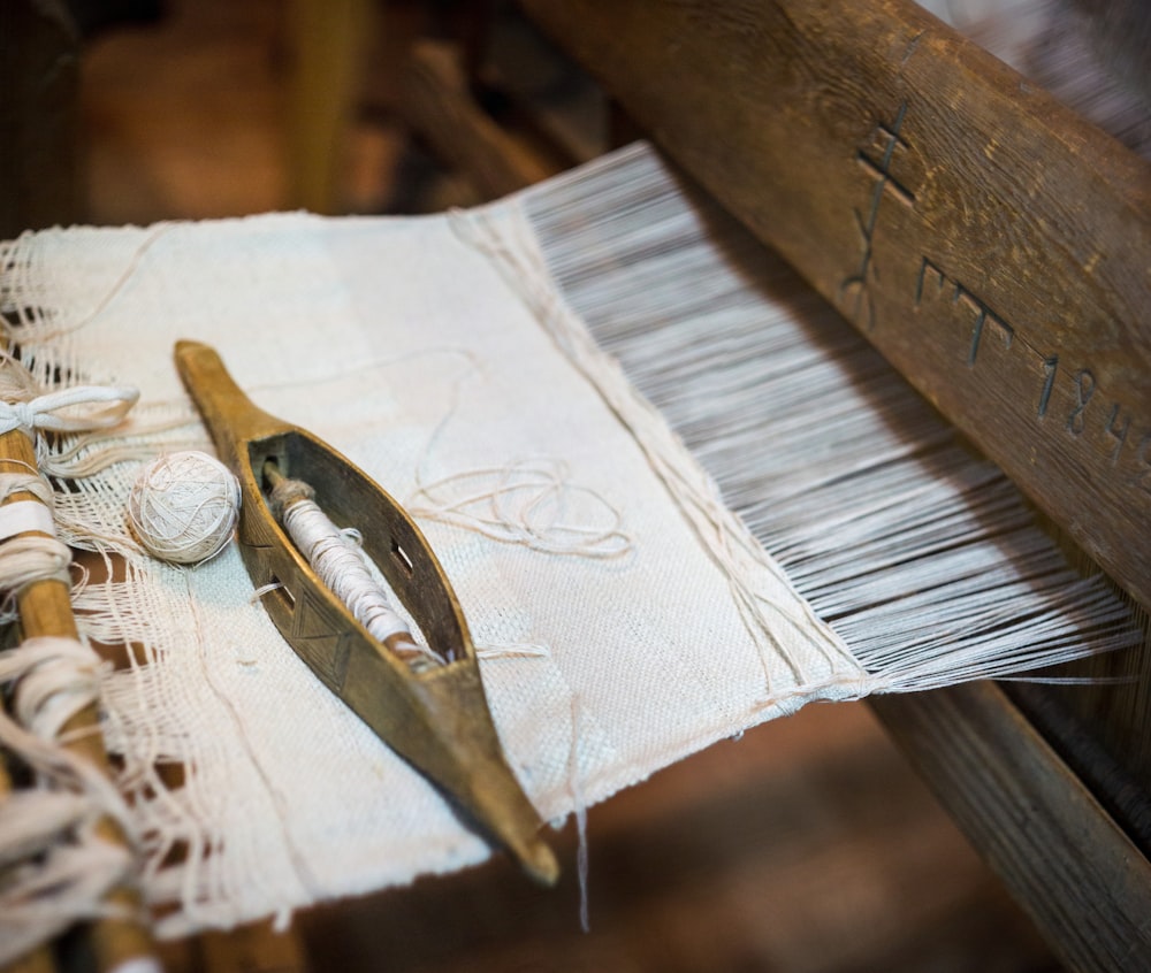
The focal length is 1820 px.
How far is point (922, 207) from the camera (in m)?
0.867
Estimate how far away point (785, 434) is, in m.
0.957
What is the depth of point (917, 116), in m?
0.857
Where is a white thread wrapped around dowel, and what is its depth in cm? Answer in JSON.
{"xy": [341, 565], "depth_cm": 77.9}
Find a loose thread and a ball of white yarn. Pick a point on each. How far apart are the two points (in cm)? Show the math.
Loose thread: at (579, 818), depth ≈ 74.2 cm
Ball of white yarn: at (184, 507), depth ≈ 79.5 cm
Difference across the image ≈ 21.4 cm
Depth difference = 79.5 − 74.2 = 5.3 cm
Total distance = √(difference across the image² + depth difference²) = √(21.4² + 5.3²) = 22.0 cm
